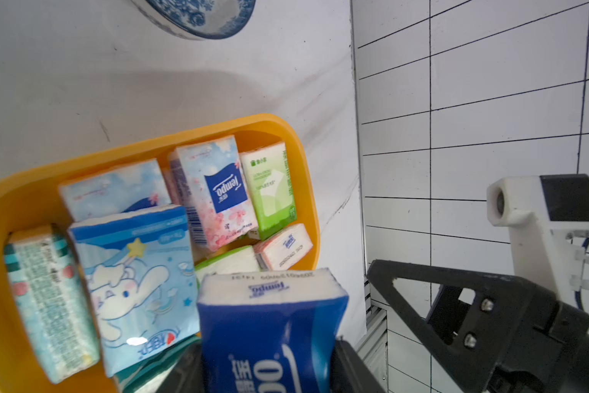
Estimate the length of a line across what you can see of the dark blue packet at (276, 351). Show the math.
True size ≈ 4.1 cm
Endpoints: (202, 351), (332, 351)
Size in the image = 332 - 202 = 130 px
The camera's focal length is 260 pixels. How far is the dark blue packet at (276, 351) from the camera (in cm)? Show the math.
Distance from the camera = focal length × true size / size in the image = 260 × 4.1 / 130 = 8.2 cm
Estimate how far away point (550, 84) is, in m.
0.328
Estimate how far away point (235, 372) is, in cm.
8.1
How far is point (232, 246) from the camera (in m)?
0.225
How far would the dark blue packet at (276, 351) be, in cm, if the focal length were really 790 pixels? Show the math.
Distance from the camera = focal length × true size / size in the image = 790 × 4.1 / 130 = 24.9 cm
